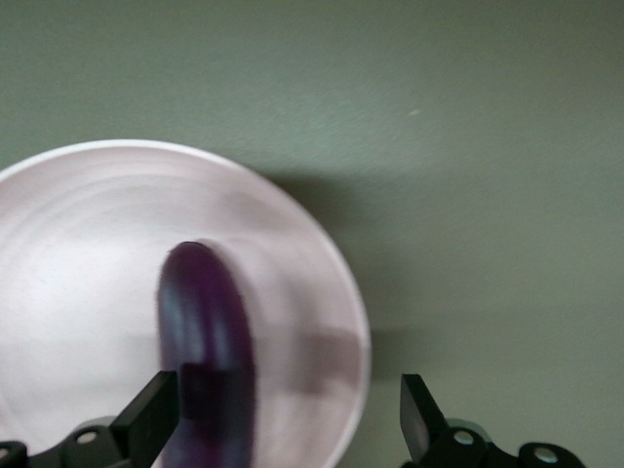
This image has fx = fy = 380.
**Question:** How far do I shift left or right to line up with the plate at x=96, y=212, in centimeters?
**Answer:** Left: 9 cm.

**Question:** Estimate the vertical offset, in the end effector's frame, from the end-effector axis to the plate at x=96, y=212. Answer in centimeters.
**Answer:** Up: 7 cm.

